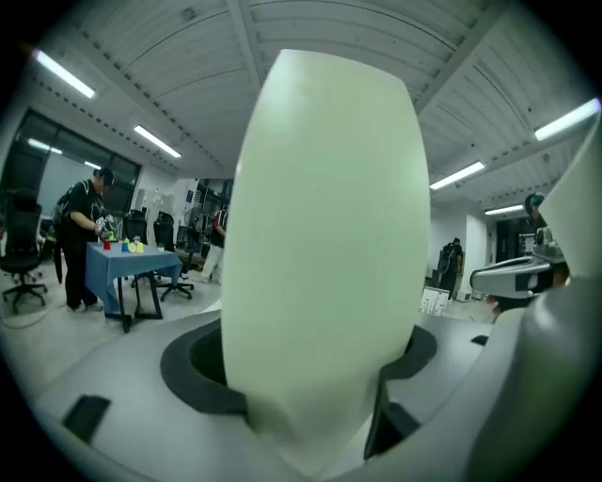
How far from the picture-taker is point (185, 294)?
1.707 m

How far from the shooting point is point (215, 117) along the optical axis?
1708 mm

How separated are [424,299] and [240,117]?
9.631ft

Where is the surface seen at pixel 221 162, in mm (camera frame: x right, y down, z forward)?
(-2147, -1984, 3209)

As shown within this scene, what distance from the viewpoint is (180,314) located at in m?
1.216

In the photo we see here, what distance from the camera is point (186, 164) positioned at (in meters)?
3.058

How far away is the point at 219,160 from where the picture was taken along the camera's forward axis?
3.112 meters

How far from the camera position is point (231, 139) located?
7.730 feet

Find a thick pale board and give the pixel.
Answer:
(325, 216)

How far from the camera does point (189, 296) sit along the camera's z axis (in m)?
1.618

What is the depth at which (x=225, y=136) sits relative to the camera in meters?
2.246

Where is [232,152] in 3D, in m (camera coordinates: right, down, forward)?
(-1.628, -1.966, 2.834)
